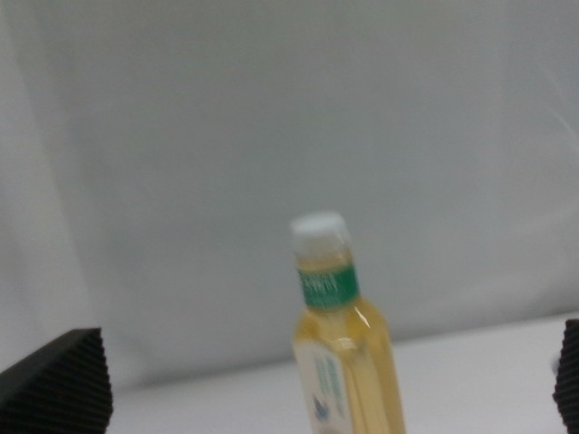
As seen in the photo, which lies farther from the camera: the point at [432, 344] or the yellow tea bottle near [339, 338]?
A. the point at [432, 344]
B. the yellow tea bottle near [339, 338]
A
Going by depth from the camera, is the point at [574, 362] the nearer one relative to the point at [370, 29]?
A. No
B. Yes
B
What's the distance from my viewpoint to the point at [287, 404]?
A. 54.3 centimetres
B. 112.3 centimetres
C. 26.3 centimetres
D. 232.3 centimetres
A
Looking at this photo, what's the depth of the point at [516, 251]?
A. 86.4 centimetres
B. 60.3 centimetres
B
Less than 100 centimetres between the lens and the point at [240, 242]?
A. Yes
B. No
A
